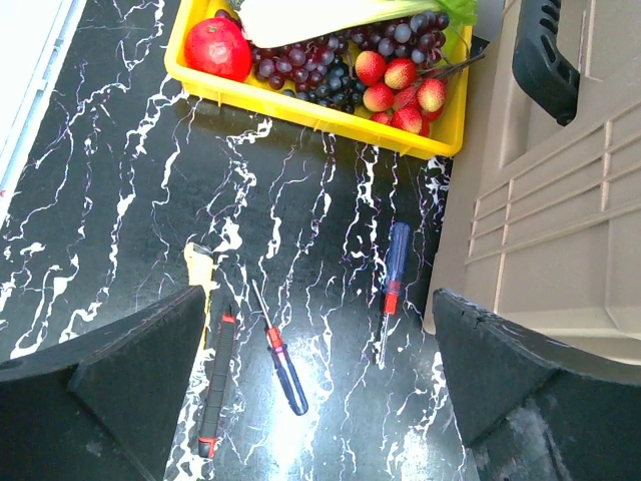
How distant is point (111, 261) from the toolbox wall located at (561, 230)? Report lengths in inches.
roughly 16.9 in
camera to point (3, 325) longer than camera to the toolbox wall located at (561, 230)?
yes
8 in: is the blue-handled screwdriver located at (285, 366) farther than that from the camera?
yes
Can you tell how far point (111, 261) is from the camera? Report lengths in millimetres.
roughly 434 mm
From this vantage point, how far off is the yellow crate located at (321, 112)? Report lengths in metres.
roughly 0.464 m
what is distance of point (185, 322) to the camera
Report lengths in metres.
roughly 0.128 m
